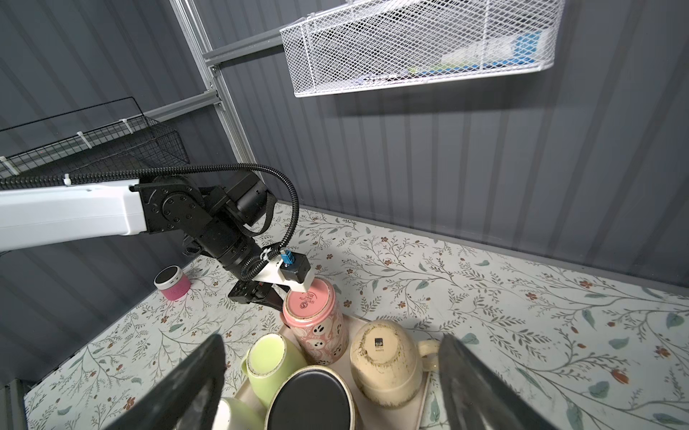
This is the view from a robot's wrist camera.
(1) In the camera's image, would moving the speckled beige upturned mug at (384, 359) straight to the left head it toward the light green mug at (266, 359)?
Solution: yes
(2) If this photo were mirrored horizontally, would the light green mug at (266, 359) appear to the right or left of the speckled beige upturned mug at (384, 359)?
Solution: right
